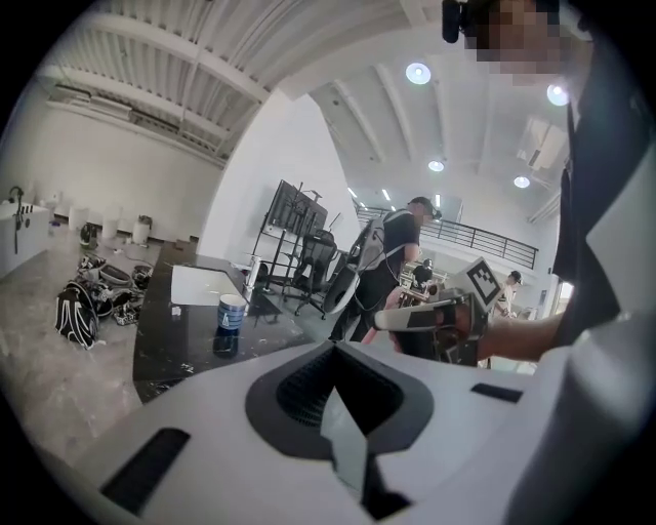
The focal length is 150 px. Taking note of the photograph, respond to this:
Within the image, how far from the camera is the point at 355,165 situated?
7.154 m

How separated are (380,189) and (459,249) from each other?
525.3 cm

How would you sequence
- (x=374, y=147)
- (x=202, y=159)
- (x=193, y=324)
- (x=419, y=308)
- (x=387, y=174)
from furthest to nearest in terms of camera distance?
(x=387, y=174)
(x=374, y=147)
(x=202, y=159)
(x=193, y=324)
(x=419, y=308)

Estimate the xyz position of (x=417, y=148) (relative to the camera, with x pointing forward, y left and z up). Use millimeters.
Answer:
(5085, -3633, 4861)

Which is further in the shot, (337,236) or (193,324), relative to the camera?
(337,236)

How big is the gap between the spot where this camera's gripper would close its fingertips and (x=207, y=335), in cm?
41.5

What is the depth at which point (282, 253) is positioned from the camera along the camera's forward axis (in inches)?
109.90

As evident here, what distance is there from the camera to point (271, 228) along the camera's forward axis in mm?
2209

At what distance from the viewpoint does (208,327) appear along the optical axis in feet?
1.150

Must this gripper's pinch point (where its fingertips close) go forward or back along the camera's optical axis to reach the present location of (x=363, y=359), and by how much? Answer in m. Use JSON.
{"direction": "back", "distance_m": 0.026}

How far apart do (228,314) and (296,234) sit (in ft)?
7.576

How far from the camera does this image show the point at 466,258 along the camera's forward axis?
15.169ft

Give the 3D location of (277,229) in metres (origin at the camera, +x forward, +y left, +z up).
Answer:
(2.294, 0.831, 0.540)

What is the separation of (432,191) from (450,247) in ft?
11.286

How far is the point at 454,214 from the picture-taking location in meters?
6.859

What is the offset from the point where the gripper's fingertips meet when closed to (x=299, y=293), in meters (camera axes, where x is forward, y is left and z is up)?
(2.530, 0.550, -0.469)

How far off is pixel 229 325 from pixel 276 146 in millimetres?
2806

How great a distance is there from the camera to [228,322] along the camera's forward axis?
35.7 centimetres

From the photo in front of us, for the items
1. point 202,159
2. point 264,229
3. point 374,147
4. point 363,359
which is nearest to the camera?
point 363,359

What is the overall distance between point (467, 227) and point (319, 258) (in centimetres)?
621.0

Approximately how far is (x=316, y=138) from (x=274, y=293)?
3085mm

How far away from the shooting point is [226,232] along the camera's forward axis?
1288 millimetres

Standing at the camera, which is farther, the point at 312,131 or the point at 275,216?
the point at 312,131

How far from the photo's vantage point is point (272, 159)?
2.162 metres

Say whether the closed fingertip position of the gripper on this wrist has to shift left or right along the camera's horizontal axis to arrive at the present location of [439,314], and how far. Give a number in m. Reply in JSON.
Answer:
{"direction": "right", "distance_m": 0.126}

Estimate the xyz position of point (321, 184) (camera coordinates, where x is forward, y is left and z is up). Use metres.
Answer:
(3.178, 0.210, 1.762)
